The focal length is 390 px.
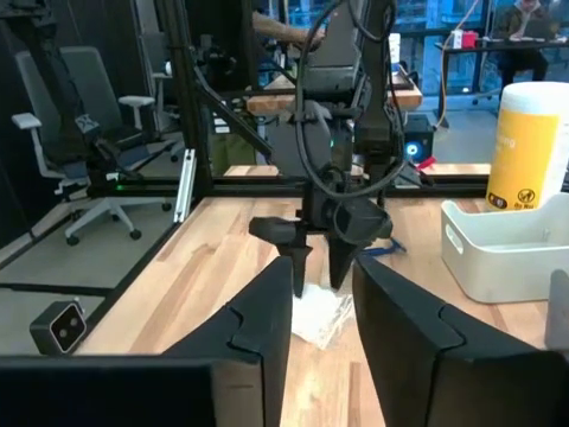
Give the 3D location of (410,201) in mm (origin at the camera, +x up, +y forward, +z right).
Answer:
(24, 733, 241)

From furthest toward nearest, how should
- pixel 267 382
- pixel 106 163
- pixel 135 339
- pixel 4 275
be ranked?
pixel 4 275
pixel 106 163
pixel 135 339
pixel 267 382

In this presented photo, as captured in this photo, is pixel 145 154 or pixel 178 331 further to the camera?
pixel 145 154

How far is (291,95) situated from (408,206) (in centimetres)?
121.3

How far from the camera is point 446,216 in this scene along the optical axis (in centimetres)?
51.4

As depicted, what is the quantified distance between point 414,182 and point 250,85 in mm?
1376

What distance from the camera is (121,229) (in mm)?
2473

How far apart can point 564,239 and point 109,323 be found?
2.059 feet

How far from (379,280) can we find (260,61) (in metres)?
1.98

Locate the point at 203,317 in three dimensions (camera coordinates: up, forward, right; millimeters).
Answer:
(-130, 489, -102)

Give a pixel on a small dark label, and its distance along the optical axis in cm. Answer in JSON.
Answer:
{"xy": [497, 201], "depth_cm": 62.8}

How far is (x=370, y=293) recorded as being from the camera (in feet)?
0.29

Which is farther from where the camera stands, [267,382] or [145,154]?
[145,154]

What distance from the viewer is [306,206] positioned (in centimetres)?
44.3

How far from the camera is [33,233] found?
245.3 centimetres

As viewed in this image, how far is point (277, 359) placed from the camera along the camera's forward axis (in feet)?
0.25

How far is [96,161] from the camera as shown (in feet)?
2.68

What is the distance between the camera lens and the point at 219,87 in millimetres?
1932
